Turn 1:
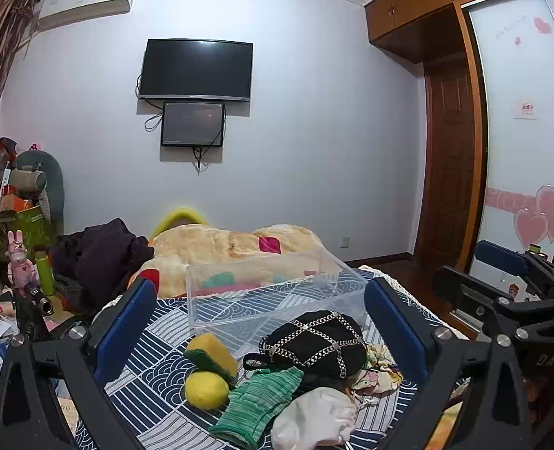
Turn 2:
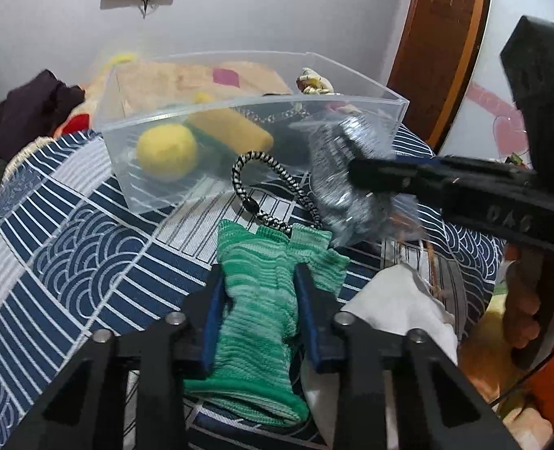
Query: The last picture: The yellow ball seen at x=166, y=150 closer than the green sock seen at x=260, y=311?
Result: no
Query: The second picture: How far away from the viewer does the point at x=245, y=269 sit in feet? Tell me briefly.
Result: It's 0.4 feet away.
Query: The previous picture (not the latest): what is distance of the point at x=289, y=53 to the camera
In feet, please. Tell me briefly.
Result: The camera is 5.0 feet from the point at x=289, y=53.
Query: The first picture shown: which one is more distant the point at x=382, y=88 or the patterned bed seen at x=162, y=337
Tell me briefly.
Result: The more distant is the point at x=382, y=88.
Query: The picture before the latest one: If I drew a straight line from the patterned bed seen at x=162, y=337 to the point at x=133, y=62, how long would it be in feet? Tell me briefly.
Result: Around 5.6 feet, point to point.
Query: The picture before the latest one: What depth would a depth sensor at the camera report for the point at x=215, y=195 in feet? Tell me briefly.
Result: The point at x=215, y=195 sits about 5.4 feet away.
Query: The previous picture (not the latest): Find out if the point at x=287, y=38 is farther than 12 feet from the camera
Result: no
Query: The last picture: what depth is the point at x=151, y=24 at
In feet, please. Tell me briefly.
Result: The camera is 3.0 feet from the point at x=151, y=24.
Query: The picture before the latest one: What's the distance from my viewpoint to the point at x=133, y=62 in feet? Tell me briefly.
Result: Depth: 4.0 feet.
